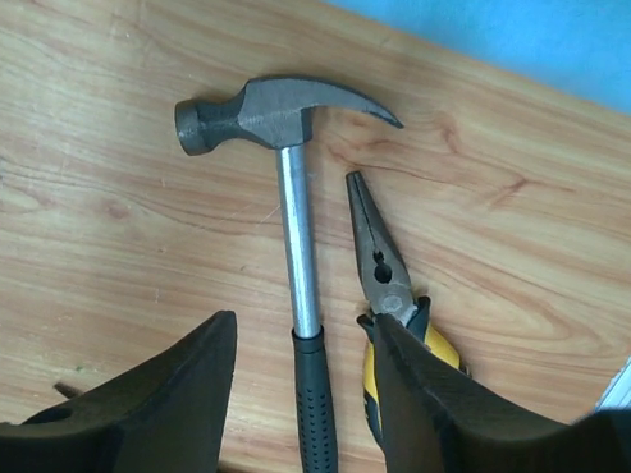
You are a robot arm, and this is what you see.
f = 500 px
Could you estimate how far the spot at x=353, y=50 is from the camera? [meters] 0.187
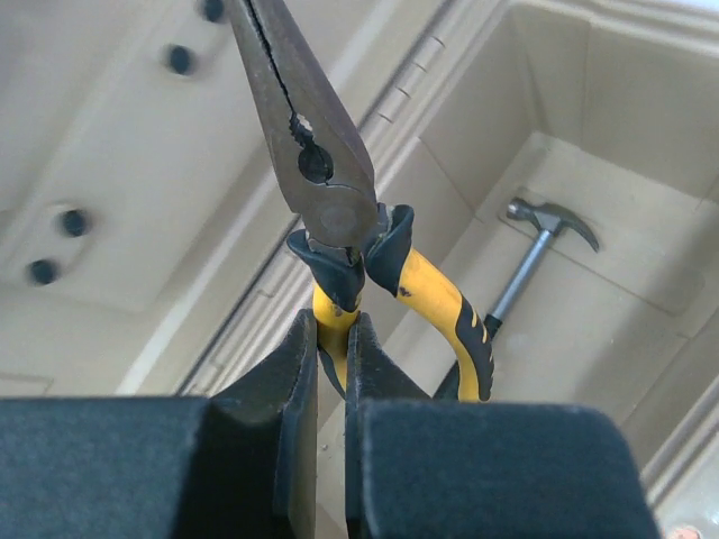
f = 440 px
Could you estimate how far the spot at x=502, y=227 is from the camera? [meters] 0.402
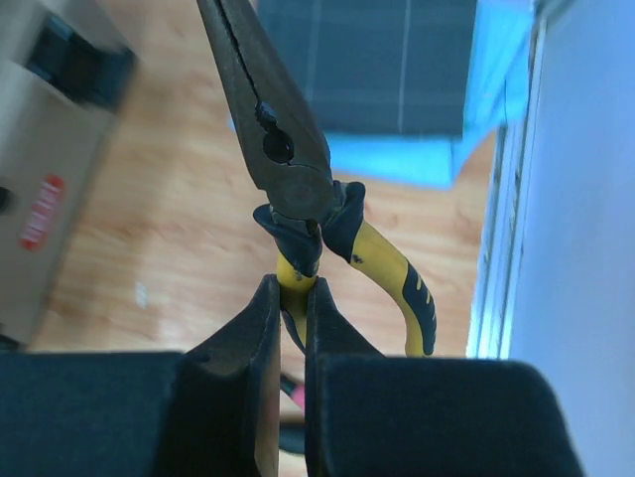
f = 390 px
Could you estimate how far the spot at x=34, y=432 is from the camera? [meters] 0.030
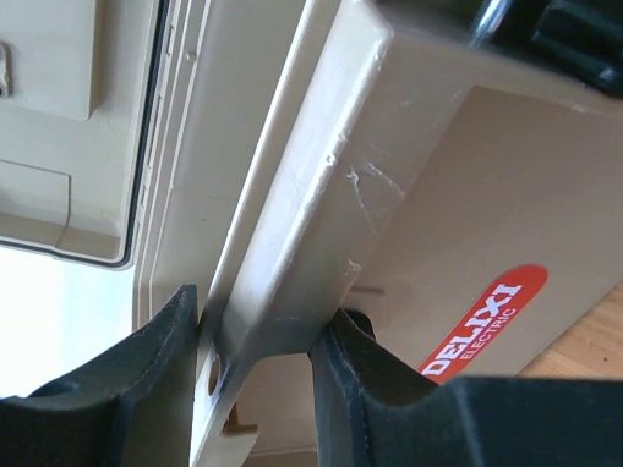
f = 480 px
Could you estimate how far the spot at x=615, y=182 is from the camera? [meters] 0.145
